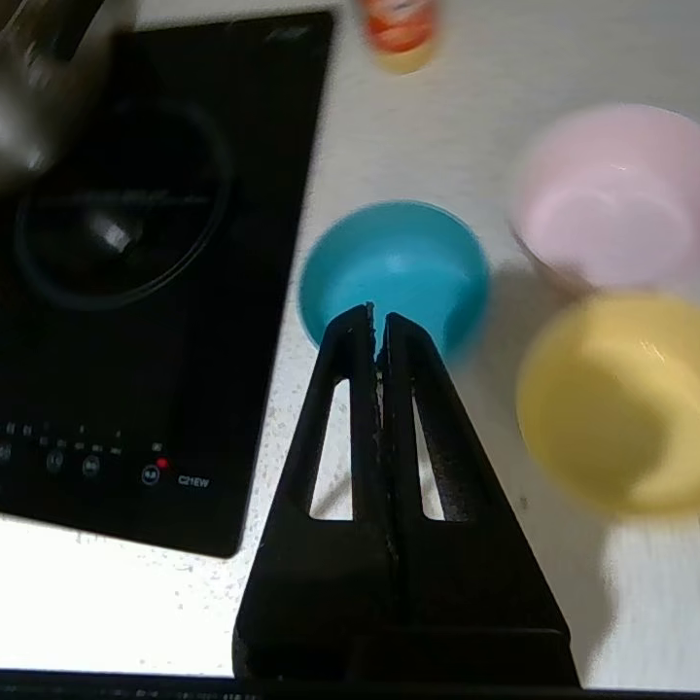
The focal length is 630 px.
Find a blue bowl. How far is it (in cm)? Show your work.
Pixel: (396, 259)
Edges: (306, 266), (488, 286)
Size in pixels = √((488 − 306)² + (286 − 266)²) = 183 px
Physical size ≈ 11.1 cm
Distance from the camera = focal length × physical size / size in pixels = 630 × 11.1 / 183 = 38.2 cm
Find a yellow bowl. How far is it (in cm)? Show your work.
Pixel: (646, 397)
Edges: (648, 295), (648, 514)
Size in pixels = 514 − 295 = 219 px
Physical size ≈ 12.4 cm
Distance from the camera = focal length × physical size / size in pixels = 630 × 12.4 / 219 = 35.7 cm
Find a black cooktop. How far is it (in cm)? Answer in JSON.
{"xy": [97, 348], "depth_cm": 46.4}
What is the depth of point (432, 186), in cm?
44.1
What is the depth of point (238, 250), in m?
0.463
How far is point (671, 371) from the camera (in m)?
0.357
